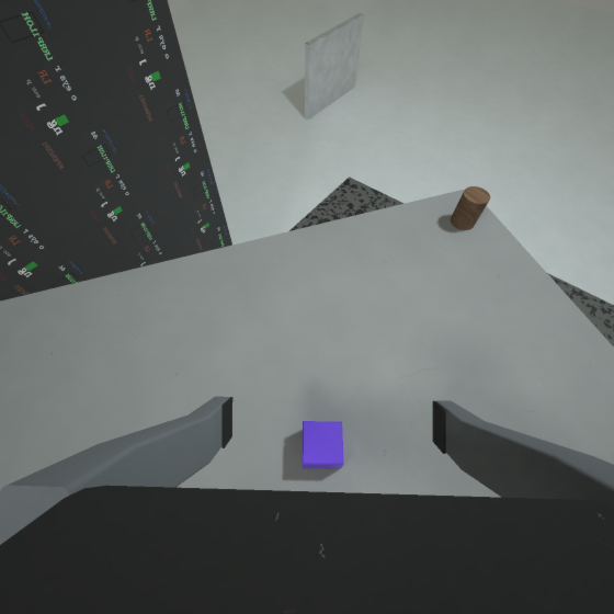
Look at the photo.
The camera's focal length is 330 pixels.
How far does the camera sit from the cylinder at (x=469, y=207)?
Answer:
37.9 cm.
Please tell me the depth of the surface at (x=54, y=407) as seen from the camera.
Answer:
29.1 cm.
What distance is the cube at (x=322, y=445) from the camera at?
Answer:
24.7 cm.
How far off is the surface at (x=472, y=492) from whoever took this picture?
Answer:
25.9 cm.
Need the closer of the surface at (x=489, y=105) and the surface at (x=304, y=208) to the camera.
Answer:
The surface at (x=304, y=208).
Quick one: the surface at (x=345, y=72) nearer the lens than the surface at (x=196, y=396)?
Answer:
No.
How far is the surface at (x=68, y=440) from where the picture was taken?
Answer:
27.7 cm.
